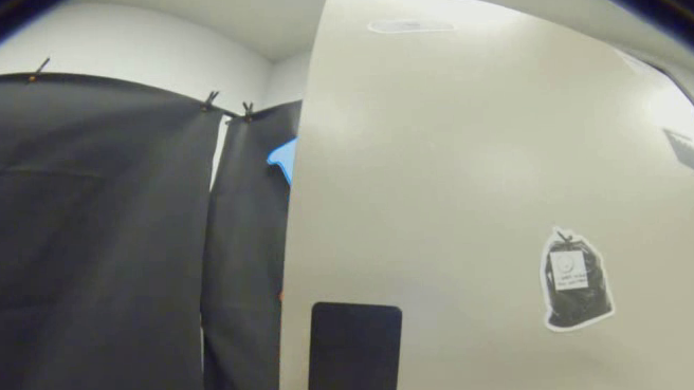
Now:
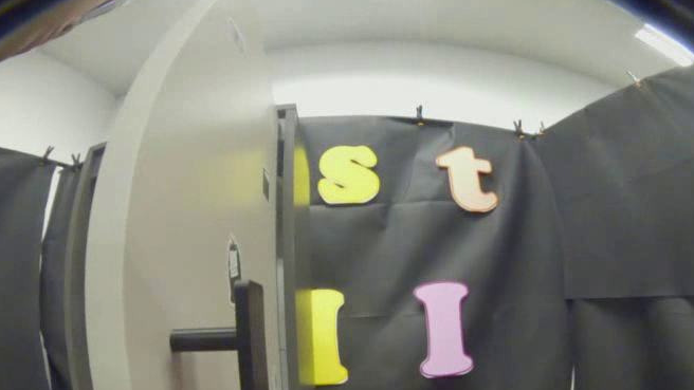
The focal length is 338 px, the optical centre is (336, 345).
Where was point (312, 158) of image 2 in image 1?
hidden
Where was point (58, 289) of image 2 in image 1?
[229, 250]
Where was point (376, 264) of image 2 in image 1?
hidden
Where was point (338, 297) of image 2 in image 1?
hidden
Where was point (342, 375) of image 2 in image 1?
out of view
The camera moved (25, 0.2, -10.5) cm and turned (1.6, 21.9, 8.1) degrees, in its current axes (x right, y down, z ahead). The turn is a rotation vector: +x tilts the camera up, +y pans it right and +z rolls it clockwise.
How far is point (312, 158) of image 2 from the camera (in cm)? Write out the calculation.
Same point in image 1: hidden, so can't triangulate
Estimated depth ≈ 92.9 cm
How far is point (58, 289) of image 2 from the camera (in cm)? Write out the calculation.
Same point in image 1: (229, 250)
Lens distortion: too large to triangulate
Estimated depth ≈ 73.5 cm
